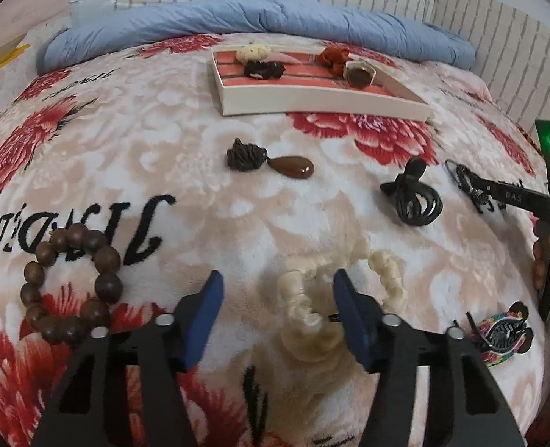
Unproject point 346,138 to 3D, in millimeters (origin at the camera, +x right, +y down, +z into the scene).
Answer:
(79, -94, 239)

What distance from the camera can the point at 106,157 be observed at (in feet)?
0.596

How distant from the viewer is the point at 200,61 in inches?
14.10

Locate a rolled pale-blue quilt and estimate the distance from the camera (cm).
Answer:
(239, 17), 55.1 cm

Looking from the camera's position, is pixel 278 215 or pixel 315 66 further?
pixel 315 66

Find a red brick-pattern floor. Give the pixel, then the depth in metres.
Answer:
[309,75], 0.345 metres

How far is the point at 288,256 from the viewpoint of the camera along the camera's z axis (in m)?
0.146

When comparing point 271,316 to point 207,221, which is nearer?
point 271,316

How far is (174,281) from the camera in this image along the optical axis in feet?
0.414

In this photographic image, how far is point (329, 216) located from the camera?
0.171 m

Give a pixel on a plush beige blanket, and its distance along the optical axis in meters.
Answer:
[133,135], 0.203 meters

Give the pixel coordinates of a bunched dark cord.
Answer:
[246, 156]

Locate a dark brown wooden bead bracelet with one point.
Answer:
[69,283]

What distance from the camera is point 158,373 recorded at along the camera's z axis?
0.050m

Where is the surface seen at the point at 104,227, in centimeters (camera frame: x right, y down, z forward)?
(-12.7, 0.4, 14.1)

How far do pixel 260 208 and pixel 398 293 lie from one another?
10.8 cm

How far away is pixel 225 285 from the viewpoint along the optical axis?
13.0cm

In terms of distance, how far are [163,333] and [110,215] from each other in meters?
0.126

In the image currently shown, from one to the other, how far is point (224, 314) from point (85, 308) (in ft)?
0.277

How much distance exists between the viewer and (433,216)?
156mm

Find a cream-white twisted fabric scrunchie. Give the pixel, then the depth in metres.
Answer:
(308, 316), 0.097 metres

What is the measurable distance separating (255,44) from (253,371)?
44.7 cm

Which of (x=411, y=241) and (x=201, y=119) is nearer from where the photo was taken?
(x=411, y=241)
